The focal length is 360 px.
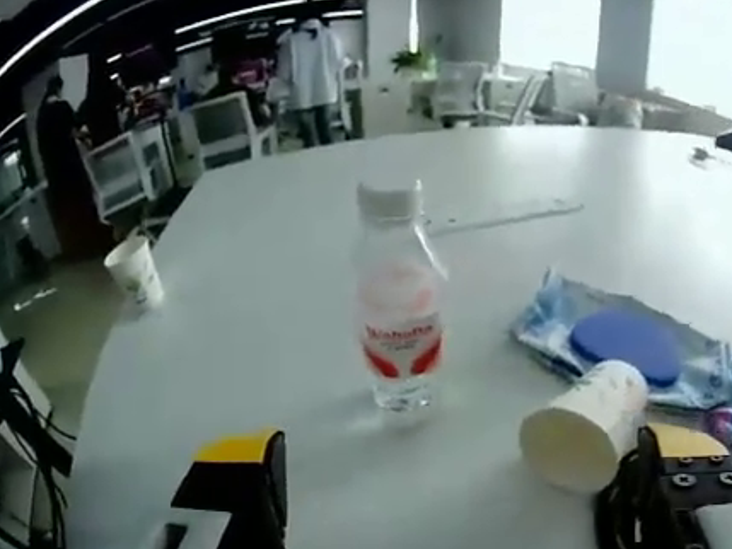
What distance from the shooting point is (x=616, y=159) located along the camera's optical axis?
730mm

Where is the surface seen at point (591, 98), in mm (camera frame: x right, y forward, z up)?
(1438, 1872, 1225)

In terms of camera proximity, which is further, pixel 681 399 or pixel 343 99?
pixel 343 99

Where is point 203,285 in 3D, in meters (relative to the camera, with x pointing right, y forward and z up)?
(-0.225, 0.461, -0.014)

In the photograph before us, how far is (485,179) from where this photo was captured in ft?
2.107

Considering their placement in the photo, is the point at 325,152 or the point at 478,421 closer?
the point at 478,421

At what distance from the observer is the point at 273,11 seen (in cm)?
440.5

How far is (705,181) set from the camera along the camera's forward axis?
60.7 centimetres

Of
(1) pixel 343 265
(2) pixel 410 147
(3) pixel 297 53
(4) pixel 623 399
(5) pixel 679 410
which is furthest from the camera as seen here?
(3) pixel 297 53

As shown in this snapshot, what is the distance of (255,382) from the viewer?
31.1 cm

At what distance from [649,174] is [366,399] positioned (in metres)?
0.823

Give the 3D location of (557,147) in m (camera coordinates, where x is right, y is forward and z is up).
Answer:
(0.489, 0.818, 0.345)

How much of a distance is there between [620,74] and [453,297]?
2969mm

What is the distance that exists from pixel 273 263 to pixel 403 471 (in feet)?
1.086

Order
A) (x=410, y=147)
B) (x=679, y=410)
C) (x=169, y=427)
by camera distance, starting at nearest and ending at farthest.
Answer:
(x=679, y=410)
(x=169, y=427)
(x=410, y=147)

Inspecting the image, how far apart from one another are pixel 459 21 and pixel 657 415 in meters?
5.669

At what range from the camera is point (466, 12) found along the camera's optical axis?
4.015 m

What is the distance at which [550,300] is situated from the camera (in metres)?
0.312

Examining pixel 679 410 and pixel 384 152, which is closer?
pixel 679 410

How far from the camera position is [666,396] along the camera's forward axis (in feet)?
0.674

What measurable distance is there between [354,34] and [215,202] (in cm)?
551.6

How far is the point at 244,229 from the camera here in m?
0.588

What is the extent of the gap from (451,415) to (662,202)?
619 mm
